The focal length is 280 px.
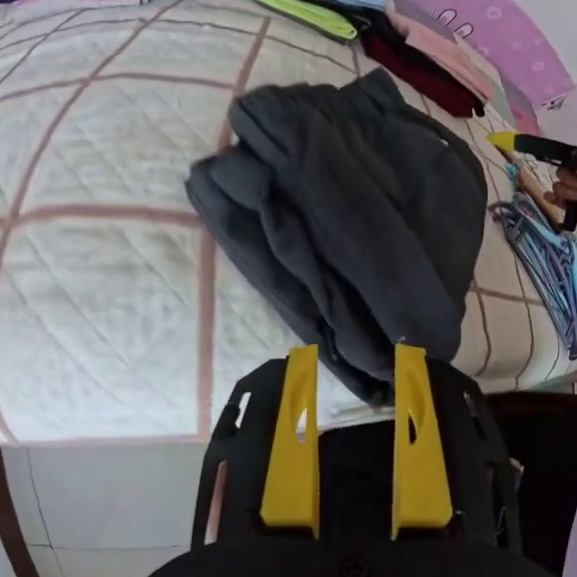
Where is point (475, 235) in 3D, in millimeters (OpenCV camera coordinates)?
(236, -81, 316)

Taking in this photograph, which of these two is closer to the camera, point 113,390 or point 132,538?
point 113,390

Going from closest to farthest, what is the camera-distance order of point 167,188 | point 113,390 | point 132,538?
point 113,390
point 167,188
point 132,538

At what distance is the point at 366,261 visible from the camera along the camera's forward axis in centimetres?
23.1

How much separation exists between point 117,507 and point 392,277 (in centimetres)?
118.0

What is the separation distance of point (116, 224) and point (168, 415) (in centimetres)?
17.5

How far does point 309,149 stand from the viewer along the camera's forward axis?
0.760 ft

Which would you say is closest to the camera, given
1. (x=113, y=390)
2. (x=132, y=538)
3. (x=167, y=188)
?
(x=113, y=390)

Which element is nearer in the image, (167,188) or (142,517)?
(167,188)

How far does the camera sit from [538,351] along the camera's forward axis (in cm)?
44.9

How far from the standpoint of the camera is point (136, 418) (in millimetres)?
217

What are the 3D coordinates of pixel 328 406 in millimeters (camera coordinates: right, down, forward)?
(42, 130, 291)

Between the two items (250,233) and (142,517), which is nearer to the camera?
(250,233)

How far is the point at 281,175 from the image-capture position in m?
0.24

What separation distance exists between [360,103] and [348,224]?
21.7 cm

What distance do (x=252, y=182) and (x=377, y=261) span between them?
12.5 cm

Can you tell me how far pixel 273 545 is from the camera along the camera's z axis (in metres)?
0.04

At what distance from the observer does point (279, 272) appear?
251mm

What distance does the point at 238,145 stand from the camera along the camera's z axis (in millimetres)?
251

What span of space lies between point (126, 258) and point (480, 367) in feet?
1.58

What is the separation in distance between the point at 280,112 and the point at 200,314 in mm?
191

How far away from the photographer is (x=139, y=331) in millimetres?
216

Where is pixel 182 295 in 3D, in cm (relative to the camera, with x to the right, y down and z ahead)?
(-9.0, 0.3, 23.4)
